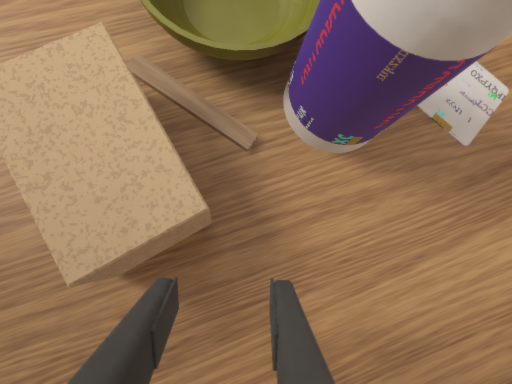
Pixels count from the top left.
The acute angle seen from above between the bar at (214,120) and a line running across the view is 33°.
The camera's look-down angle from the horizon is 78°.
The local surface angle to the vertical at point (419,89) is 0°.
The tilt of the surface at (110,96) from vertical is 90°.
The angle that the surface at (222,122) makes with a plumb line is 90°.
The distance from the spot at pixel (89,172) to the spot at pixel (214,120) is 8 cm.
